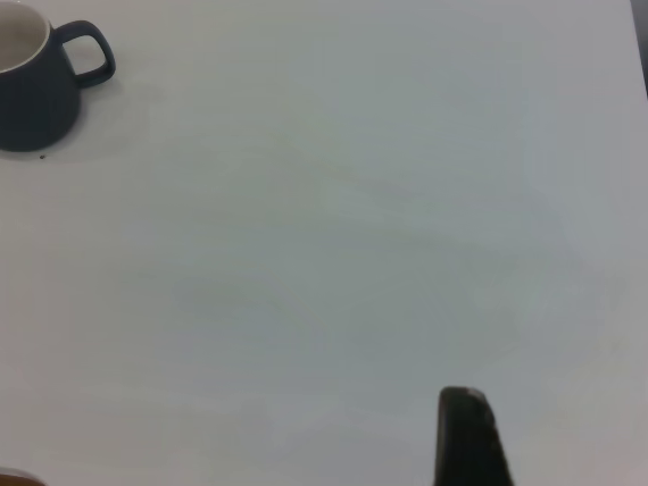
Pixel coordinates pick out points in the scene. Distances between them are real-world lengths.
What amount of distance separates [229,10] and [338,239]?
26.4 cm

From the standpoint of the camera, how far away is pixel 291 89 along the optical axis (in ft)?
2.014

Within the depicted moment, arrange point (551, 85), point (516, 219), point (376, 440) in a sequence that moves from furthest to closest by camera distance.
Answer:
point (551, 85), point (516, 219), point (376, 440)

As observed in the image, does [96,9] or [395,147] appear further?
[96,9]

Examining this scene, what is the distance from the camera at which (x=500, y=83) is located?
635 millimetres

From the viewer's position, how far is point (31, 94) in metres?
0.509

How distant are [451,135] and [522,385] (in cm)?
22.5

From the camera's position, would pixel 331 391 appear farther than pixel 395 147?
No

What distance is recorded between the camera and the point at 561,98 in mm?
632

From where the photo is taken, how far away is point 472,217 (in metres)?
0.560

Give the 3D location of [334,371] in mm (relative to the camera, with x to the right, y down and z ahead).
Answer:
(8, 91, 487)

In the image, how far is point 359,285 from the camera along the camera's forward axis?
0.522 metres

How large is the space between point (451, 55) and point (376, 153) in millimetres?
140

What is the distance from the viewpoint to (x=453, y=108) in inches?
24.25

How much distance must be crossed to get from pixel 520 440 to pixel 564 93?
328 millimetres

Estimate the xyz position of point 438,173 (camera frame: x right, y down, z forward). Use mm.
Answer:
(96, -59, 580)

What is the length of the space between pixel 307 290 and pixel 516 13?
369 mm

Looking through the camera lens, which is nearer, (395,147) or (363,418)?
(363,418)

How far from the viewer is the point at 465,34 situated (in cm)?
66.3

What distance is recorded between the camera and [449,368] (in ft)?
1.621

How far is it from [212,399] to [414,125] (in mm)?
292

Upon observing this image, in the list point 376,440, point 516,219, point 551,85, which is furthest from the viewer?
point 551,85

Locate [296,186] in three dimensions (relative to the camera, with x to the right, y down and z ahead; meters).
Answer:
(-0.023, -0.046, 0.562)
